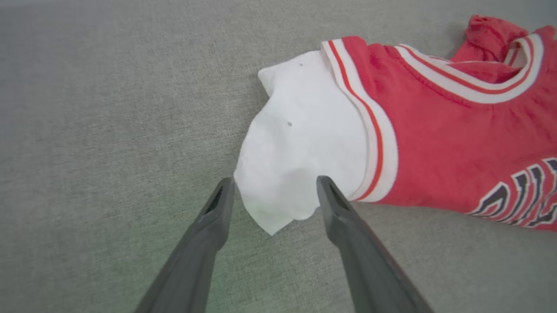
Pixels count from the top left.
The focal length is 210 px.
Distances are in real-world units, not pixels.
point x=274, y=174 to point x=167, y=154 straight line = 8 cm
range to point x=218, y=235 = 8 cm
point x=446, y=57 → point x=218, y=235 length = 30 cm
point x=448, y=171 depth estimate = 14 cm
depth of point x=446, y=57 = 24 cm
depth reading for point x=167, y=154 = 15 cm
point x=78, y=197 depth from viewpoint = 13 cm
point x=230, y=283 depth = 13 cm
